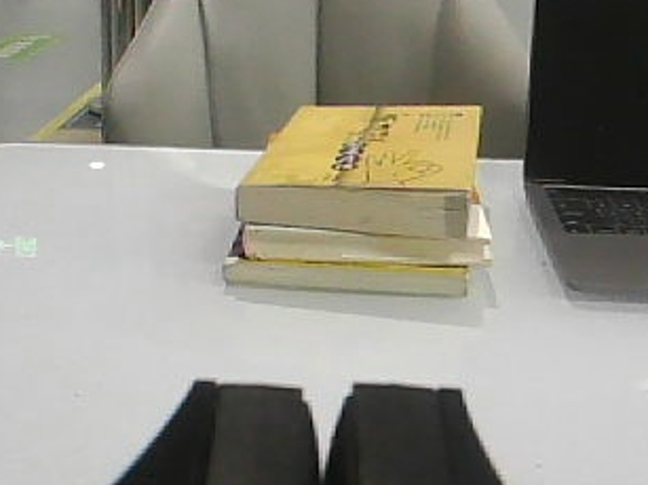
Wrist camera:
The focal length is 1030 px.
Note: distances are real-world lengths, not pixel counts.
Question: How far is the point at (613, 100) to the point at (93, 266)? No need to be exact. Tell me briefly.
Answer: roughly 42 cm

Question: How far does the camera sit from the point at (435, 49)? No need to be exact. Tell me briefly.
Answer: About 118 cm.

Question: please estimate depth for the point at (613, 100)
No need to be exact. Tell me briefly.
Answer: Depth: 81 cm.

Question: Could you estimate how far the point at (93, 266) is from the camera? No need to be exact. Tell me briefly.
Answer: 68 cm or so.

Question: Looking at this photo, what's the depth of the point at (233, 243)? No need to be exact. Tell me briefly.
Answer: Maybe 72 cm.

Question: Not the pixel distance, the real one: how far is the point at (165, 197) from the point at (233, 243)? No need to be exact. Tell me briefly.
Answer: Approximately 11 cm.

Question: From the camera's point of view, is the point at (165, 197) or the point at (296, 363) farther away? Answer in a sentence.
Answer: I think the point at (165, 197).

